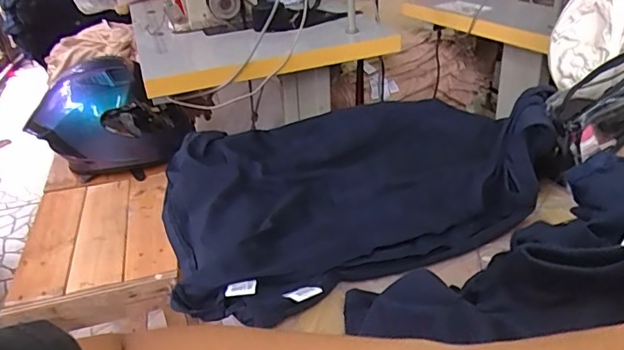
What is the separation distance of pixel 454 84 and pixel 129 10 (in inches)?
40.43

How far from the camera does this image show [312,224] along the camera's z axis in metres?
0.66

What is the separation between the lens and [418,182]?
0.73m

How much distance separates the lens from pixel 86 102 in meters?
1.13

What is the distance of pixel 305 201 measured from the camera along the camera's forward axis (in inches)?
27.31

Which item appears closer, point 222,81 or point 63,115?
point 222,81

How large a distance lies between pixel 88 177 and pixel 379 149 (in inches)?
29.25

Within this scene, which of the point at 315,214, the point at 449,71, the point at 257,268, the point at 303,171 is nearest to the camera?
the point at 257,268

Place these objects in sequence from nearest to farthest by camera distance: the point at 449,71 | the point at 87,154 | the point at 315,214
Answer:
the point at 315,214
the point at 87,154
the point at 449,71

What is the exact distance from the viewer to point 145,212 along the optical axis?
3.532 feet

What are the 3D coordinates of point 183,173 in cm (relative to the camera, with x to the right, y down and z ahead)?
(-20.0, -0.3, 77.7)

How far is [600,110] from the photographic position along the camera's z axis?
640 mm

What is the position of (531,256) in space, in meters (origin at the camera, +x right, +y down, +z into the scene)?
(0.134, 0.050, 0.308)

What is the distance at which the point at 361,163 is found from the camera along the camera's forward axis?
2.537 feet

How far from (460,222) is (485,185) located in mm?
63

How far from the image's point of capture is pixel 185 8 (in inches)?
45.45

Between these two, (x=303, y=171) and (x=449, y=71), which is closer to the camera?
(x=303, y=171)

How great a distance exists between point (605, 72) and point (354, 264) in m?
0.43

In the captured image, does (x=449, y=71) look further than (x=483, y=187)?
Yes

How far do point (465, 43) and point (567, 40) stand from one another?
836mm

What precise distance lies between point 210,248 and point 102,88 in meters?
0.62

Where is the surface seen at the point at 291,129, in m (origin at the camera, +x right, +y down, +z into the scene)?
(-0.037, -0.085, 0.926)

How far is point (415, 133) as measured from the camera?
839 mm
